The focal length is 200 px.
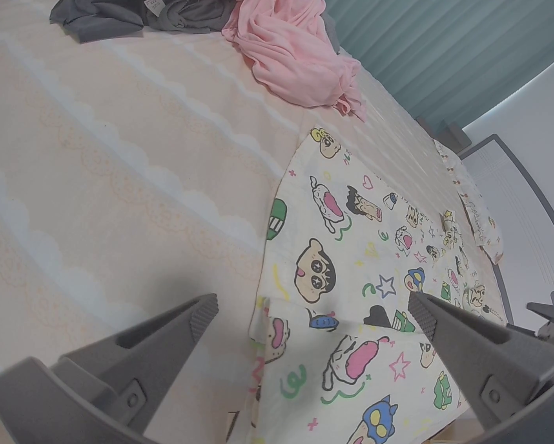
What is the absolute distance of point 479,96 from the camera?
0.925 meters

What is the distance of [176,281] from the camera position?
0.348ft

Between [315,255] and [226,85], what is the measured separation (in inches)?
7.89

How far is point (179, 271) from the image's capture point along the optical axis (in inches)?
4.29

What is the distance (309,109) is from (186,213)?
0.244m

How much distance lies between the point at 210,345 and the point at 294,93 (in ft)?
0.903

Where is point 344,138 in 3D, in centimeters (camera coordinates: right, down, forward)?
(10.3, -13.0, 28.9)

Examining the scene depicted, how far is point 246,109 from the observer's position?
19.5cm

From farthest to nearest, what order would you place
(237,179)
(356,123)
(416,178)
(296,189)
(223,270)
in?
(416,178) → (356,123) → (296,189) → (237,179) → (223,270)

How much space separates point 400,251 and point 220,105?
26.4 centimetres

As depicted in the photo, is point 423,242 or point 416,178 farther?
point 416,178

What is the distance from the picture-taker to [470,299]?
1.068 feet

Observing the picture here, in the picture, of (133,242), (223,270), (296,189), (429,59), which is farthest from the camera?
(429,59)

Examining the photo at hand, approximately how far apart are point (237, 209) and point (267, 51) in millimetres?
216

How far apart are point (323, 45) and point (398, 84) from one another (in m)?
1.435

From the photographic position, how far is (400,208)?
282 millimetres

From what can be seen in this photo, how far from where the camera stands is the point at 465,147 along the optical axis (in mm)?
1117

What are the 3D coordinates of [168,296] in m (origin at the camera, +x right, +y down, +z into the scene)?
(-0.057, 0.039, 0.101)

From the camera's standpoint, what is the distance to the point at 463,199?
27.97 inches

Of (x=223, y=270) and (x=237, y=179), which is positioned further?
(x=237, y=179)

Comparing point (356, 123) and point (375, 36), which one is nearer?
point (356, 123)

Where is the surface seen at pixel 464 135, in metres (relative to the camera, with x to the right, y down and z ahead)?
(1.516, -0.681, 1.125)

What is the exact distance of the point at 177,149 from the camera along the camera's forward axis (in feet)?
0.452
